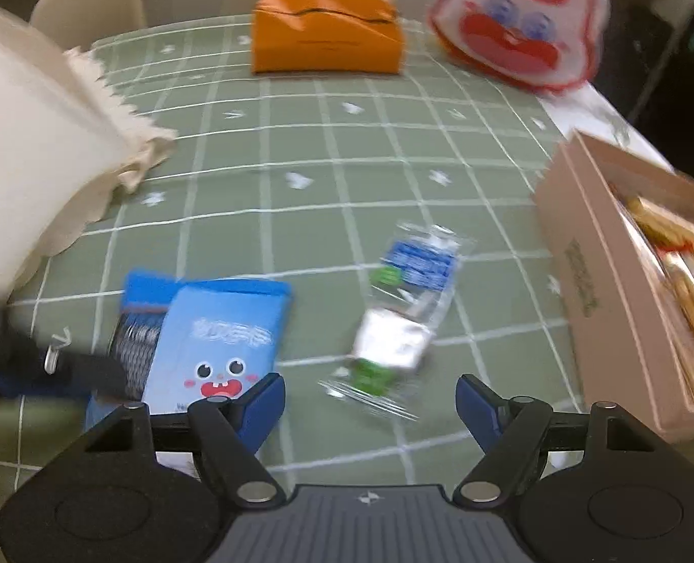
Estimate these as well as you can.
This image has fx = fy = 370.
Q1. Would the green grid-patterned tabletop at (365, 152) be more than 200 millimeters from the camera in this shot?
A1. Yes.

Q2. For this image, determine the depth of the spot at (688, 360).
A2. 144 millimeters.

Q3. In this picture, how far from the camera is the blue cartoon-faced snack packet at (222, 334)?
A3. 168 millimeters.

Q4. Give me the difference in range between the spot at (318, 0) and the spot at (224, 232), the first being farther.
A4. 80 millimeters.

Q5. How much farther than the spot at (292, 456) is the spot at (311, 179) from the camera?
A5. 98 millimeters.

